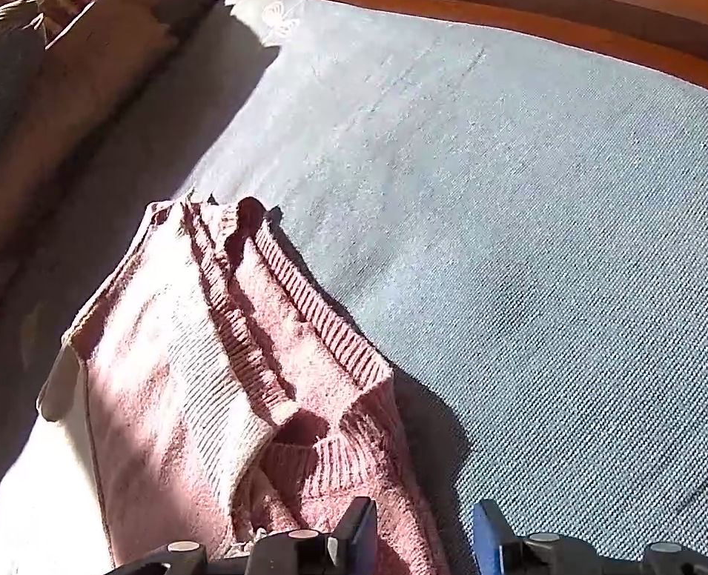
In this picture, how far from the camera is pixel (63, 204)?
Answer:
about 0.842 meters
In this picture, how far from the camera is pixel (315, 218)?
Answer:
about 0.332 meters
In this picture, how far from the camera is pixel (506, 303)?
Answer:
about 0.222 meters
In this picture, how far from the camera is pixel (299, 115)?
Answer:
about 0.413 meters
In this picture, how far from the camera is pixel (532, 81)?
Answer:
about 0.278 meters
In this picture, how far from the camera is pixel (310, 100)?
Answer:
about 0.418 meters
What distance separates pixel (439, 78) from the camera?
Answer:
about 0.329 meters
